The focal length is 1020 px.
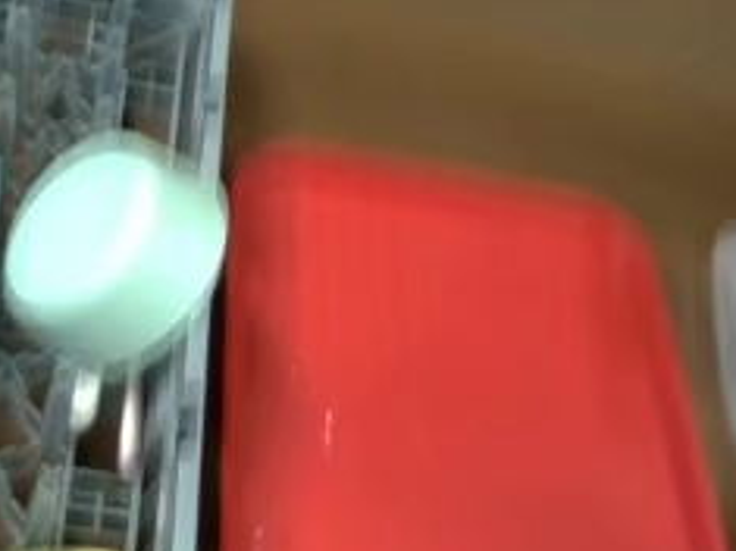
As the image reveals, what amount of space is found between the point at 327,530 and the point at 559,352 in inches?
8.00

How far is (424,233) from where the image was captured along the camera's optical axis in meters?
0.67

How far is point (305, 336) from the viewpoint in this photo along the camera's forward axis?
1.953 feet

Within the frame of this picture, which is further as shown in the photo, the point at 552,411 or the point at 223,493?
the point at 552,411

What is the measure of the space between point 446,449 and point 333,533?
8.9 centimetres

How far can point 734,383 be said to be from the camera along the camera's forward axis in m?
0.69

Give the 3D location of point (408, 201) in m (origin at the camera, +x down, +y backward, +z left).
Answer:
(-0.048, -0.680, -0.024)

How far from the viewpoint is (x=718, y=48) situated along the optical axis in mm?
826

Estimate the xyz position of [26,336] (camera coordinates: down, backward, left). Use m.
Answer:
(0.032, -0.517, 0.180)

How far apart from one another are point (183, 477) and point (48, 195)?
0.16 meters

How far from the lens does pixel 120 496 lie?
494mm

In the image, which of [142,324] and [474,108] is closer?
[142,324]

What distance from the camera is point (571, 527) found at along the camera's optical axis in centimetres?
59.3

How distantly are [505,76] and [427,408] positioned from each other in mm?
300

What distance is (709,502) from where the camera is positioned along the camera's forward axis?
2.044 ft

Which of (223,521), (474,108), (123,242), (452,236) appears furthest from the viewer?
(474,108)

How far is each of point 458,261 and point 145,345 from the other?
10.38 inches

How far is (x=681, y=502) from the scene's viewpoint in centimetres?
62.8

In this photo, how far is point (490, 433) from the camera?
1.989 ft

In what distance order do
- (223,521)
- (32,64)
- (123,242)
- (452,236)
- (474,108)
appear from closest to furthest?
(123,242)
(223,521)
(32,64)
(452,236)
(474,108)

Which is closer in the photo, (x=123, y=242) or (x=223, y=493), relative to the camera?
(x=123, y=242)

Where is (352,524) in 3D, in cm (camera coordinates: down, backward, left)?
(13.3, -54.4, 1.0)

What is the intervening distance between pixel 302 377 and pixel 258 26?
280 mm
